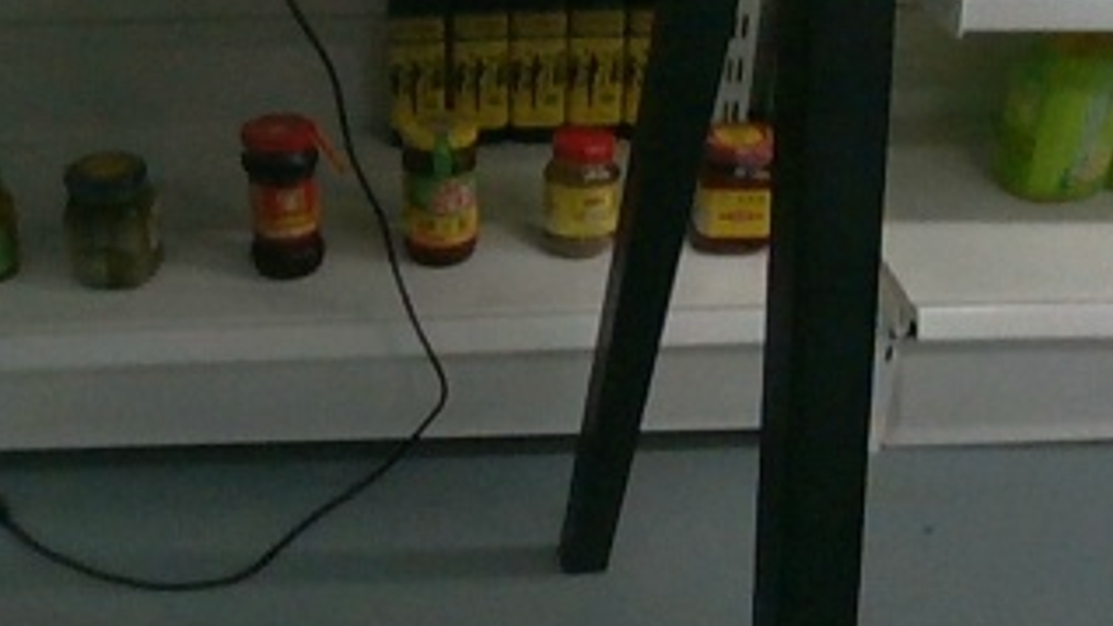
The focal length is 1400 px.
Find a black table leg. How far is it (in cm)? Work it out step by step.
Pixel: (820, 470)
Endpoints: (760, 520), (861, 524)
Apparent span = sqrt((861 - 760)^2 + (524 - 520)^2) = 101 px
True span ≈ 3.9 cm
Depth = focal length * true span / apparent span = 1400 * 3.9 / 101 = 54.1 cm
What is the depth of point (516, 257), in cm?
127.6
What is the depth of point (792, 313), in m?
0.53
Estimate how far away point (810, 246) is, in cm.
51.2
